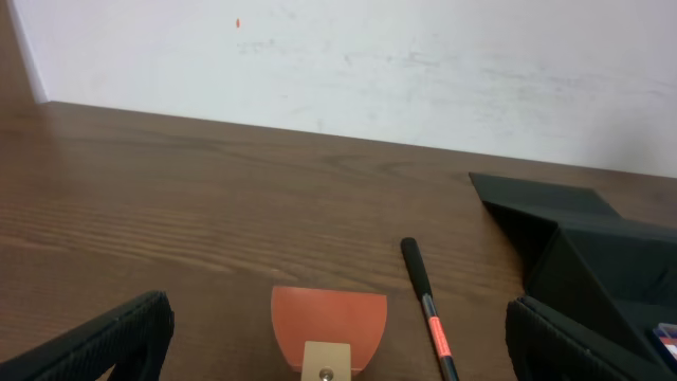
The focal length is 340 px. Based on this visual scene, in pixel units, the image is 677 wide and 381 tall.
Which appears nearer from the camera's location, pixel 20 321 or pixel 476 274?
pixel 20 321

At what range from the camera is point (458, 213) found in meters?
0.447

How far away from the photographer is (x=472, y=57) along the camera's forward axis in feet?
1.747

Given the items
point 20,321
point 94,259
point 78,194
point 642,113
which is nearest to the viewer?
point 20,321

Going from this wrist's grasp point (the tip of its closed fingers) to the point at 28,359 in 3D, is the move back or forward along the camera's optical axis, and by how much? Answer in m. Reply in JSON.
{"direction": "back", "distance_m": 0.037}

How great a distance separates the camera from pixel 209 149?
52.7 cm

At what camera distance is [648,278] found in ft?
1.052

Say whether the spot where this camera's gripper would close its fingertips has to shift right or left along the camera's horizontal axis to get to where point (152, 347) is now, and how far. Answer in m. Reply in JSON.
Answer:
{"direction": "left", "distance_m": 0.047}

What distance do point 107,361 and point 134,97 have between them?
0.668 m

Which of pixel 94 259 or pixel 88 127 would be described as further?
pixel 88 127

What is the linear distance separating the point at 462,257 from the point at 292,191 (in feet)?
0.737

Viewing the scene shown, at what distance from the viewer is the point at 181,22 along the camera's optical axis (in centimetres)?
54.6

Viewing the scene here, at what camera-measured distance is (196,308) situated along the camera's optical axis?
28.5 centimetres

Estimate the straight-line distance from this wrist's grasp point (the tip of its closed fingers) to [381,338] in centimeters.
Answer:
18.8

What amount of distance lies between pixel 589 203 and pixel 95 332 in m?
0.592

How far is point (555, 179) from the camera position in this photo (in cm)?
55.4

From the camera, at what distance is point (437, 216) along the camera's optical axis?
1.430ft

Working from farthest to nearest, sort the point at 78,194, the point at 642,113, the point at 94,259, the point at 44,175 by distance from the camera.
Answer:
the point at 642,113 → the point at 44,175 → the point at 78,194 → the point at 94,259

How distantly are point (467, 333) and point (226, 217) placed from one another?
0.900 ft

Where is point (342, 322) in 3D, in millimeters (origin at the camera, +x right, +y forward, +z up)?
(1, 272, -104)

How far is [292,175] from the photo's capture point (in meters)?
0.489

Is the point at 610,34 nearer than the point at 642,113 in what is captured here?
Yes

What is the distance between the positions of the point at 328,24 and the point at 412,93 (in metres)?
0.172

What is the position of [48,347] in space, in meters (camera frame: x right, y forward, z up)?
(-0.054, 0.062, -0.029)

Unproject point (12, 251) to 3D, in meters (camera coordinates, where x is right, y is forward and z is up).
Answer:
(-0.307, 0.317, -0.056)

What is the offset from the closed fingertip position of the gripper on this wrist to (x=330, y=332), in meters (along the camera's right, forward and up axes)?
(-0.007, 0.167, -0.075)

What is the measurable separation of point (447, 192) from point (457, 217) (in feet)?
0.201
